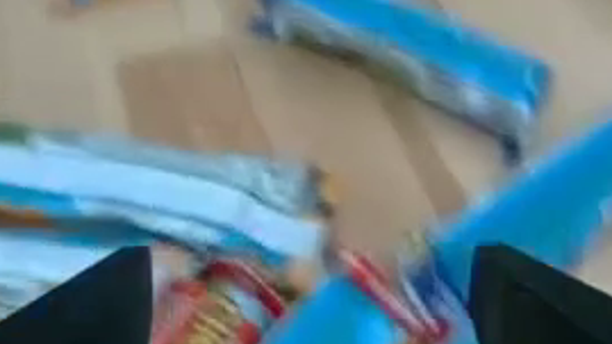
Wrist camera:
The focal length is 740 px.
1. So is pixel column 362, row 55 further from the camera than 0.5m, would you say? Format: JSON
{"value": false}
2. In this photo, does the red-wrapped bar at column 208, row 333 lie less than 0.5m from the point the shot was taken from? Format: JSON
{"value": true}
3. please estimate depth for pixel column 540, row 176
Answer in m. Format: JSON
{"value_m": 0.236}
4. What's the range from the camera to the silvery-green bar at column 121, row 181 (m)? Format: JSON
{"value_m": 0.227}
